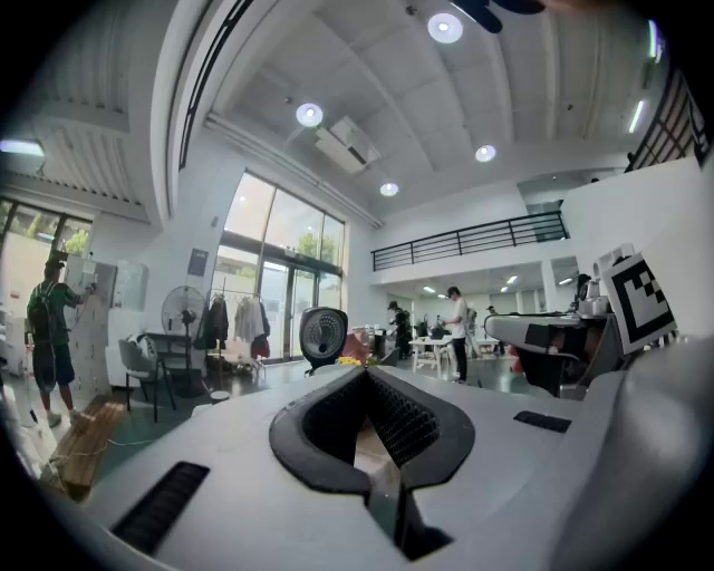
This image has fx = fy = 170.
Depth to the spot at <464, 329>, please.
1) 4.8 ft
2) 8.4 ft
2)

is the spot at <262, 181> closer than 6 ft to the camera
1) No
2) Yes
1)

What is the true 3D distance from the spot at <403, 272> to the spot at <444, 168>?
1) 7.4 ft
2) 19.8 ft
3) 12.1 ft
3)

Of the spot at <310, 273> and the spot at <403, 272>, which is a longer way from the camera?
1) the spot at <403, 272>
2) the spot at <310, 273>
1)

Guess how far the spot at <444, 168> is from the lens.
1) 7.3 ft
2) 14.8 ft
2)

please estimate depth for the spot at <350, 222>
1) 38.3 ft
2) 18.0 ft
2)

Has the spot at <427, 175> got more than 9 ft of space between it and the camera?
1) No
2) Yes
2)

